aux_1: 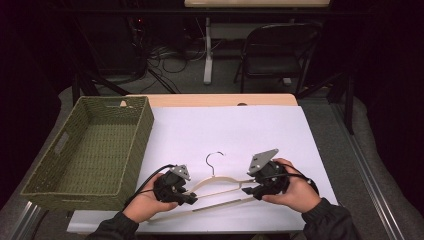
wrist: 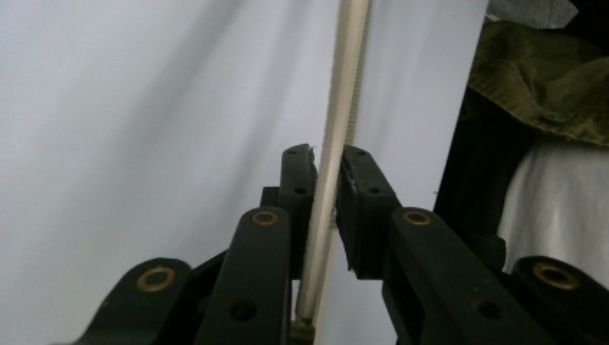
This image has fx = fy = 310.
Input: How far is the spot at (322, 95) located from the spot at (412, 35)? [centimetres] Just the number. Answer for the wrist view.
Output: 7.7
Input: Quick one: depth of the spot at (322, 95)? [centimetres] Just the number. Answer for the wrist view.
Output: 17.0
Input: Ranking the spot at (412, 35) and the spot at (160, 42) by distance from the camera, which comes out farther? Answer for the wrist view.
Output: spot at (412, 35)
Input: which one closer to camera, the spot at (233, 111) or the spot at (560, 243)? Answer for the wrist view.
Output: spot at (233, 111)
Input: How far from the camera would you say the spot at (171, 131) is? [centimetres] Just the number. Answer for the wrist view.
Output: 14.6
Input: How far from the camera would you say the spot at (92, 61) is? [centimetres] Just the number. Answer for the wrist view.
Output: 14.4
